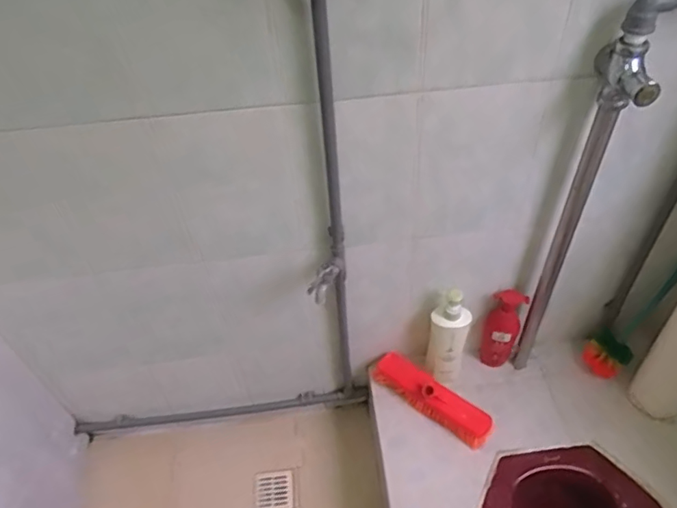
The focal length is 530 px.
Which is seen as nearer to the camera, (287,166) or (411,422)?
(287,166)

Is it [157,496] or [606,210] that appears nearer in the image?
[606,210]

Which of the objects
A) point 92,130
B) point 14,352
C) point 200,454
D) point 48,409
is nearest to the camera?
point 92,130

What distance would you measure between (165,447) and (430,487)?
2.314 feet

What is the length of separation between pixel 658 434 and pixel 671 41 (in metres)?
0.81

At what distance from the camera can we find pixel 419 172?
0.92 meters

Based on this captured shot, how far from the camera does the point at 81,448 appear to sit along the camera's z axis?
1.34 meters

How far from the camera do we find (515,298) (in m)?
1.10

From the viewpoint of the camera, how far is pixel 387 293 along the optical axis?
1.09 meters

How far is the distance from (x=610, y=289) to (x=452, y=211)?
0.46m

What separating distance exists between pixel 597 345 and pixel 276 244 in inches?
30.53

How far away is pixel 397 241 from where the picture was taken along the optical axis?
101.0cm

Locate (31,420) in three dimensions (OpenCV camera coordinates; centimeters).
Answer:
(-64.2, 34.7, 112.5)

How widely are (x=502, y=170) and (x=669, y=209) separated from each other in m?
0.36

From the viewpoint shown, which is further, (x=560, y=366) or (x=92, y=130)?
(x=560, y=366)

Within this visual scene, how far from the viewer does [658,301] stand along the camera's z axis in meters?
1.14

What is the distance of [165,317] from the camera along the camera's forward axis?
110.3 cm

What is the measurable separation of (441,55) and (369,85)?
113 mm

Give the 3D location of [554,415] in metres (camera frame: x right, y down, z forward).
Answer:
(0.484, 0.362, 1.166)

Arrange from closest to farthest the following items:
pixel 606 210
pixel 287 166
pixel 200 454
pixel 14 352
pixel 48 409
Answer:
pixel 287 166 → pixel 606 210 → pixel 14 352 → pixel 48 409 → pixel 200 454

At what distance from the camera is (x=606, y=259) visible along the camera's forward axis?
109.5 centimetres

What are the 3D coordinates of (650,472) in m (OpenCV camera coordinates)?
(0.644, 0.450, 1.071)

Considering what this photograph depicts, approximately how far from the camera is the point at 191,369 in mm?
1239
